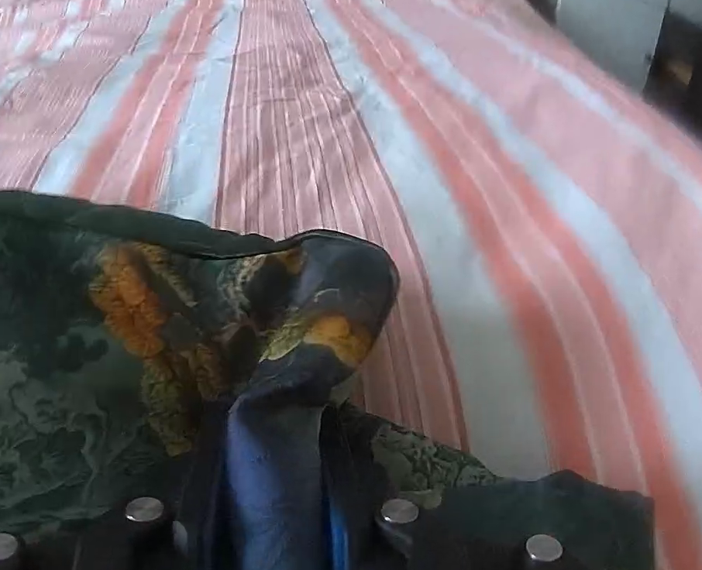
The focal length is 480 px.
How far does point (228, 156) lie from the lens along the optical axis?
0.265m

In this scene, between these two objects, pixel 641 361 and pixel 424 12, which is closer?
pixel 641 361

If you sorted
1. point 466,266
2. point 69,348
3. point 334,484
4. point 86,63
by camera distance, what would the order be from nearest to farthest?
point 334,484
point 69,348
point 466,266
point 86,63

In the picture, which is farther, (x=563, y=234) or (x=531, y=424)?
(x=563, y=234)

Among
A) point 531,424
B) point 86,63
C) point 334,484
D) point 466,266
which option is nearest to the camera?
point 334,484

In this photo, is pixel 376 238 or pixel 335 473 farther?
pixel 376 238

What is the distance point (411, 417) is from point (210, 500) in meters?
0.087

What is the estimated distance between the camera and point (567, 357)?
0.569 feet

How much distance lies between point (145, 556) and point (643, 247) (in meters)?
0.262

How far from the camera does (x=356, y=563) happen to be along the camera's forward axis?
0.064m

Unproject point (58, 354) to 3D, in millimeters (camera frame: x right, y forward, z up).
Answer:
(-78, 109, -19)

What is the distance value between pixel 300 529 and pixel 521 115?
35.4 cm

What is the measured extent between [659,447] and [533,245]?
114 mm

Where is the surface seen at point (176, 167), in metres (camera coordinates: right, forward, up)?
(-0.098, 0.253, 0.068)

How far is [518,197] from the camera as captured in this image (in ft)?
0.835

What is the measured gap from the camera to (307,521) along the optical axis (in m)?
0.074

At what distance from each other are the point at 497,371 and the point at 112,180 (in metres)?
0.221

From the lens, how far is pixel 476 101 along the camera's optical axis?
0.357 m

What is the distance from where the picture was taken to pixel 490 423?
5.91 inches

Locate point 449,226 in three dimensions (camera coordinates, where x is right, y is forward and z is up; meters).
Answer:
(0.049, 0.231, 0.029)

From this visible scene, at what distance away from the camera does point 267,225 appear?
0.217 meters

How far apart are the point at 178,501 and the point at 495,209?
21.7cm

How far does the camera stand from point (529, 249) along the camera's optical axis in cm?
22.1
